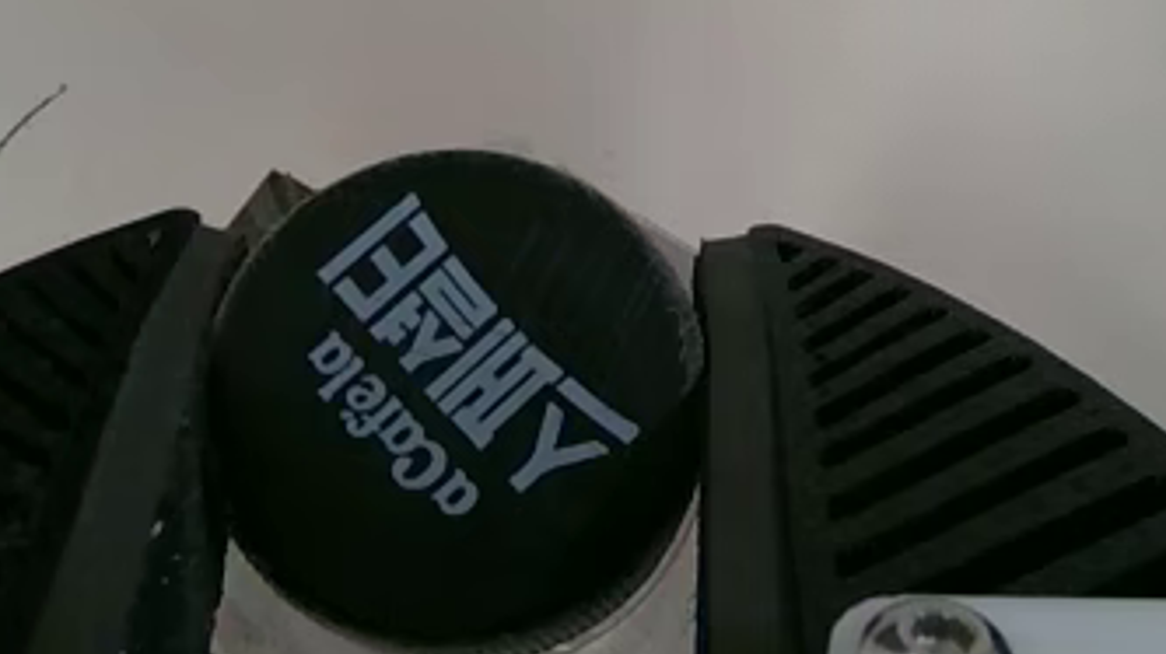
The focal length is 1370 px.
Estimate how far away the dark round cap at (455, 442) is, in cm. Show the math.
Real size: about 3.9 cm
Edge pixels: (455, 152), (455, 645)
Size in the image = 645 - 152 = 493 px
Distance = focal length * real size / size in the image = 1370 * 3.9 / 493 = 10.8 cm
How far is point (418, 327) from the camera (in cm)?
10.8
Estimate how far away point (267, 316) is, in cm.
11.0
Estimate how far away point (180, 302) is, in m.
0.11
